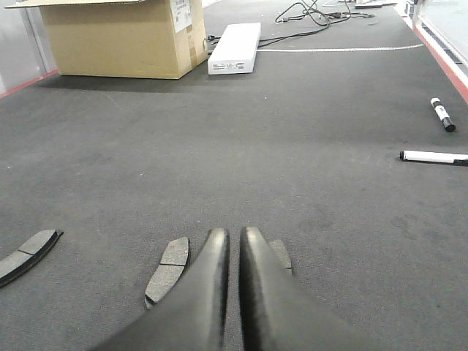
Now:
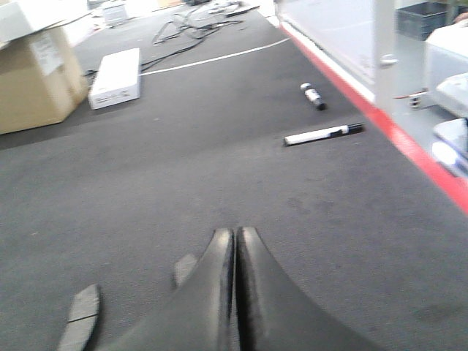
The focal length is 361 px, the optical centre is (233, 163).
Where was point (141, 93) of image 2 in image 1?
[255, 69]
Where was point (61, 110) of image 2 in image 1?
[181, 68]
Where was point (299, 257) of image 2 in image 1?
[395, 281]
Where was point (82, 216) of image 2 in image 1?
[184, 172]
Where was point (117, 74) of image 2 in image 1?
[237, 44]
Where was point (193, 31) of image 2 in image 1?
[318, 16]
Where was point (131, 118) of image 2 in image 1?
[242, 91]
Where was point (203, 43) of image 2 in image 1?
[327, 31]
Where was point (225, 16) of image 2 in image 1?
[355, 7]
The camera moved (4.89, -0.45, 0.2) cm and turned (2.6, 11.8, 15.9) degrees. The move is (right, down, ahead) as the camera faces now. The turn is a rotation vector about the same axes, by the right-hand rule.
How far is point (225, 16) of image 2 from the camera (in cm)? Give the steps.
In image 1: (355, 7)
Lens distortion: small
Without the rotation = (355, 7) rotated by (-2.6, -11.8, -15.9) degrees = (234, 15)
Shift in x = 234 − 225 = 9 px, too small to triangulate
Estimated depth ≈ 217.4 cm
